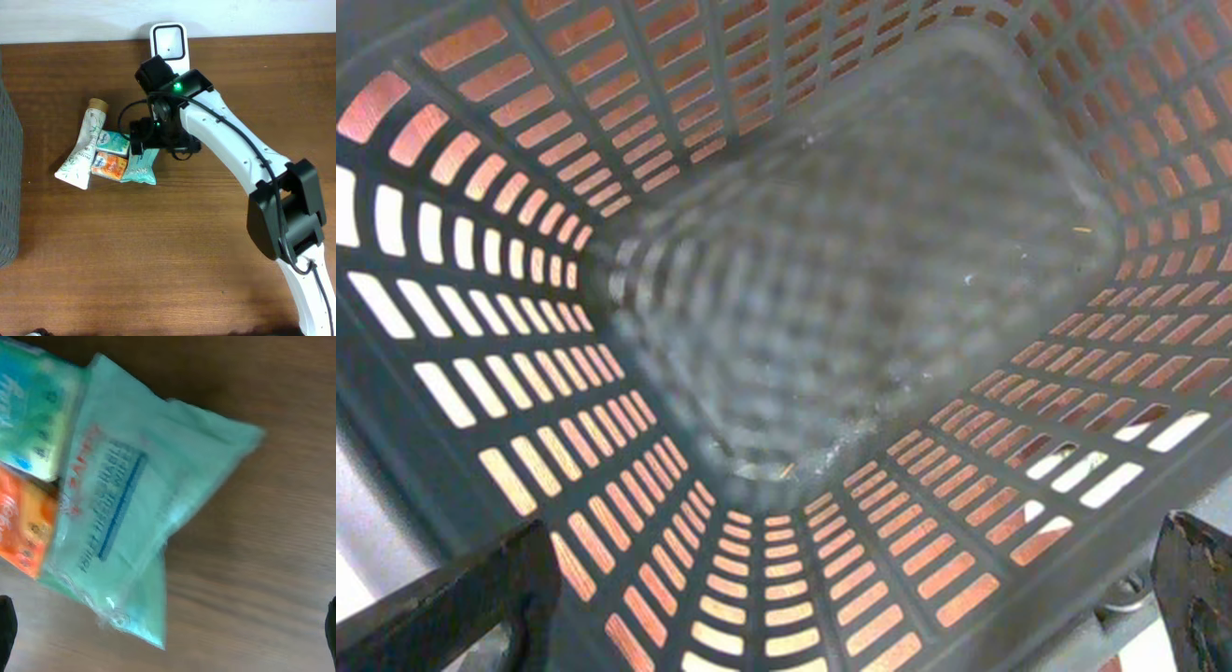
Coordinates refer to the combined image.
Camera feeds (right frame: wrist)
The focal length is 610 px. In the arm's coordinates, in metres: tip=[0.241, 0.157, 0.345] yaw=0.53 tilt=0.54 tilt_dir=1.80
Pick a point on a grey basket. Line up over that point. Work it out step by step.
Grey basket: at (860, 280)
Where the gripper would land: (774, 409)
Gap right in the image ≈ 0.059 m
Gap up in the image ≈ 0.093 m
Image right, in the arm's axes = (cos(yaw), sin(yaw)) = (cos(0.53), sin(0.53)) = (0.863, 0.506)
Image up, in the arm's axes = (-sin(yaw), cos(yaw)) = (-0.506, 0.863)
Move = gap right · image right + gap up · image up = 0.059 · (0.863, 0.506) + 0.093 · (-0.506, 0.863) = (0.004, 0.110) m
Goal = tip + move = (0.241, 0.157) + (0.004, 0.110) = (0.245, 0.267) m
Length of the move = √(0.004² + 0.110²) = 0.110 m
Lined up to begin with (within 0.02 m)? 0.110 ≥ 0.02, so no
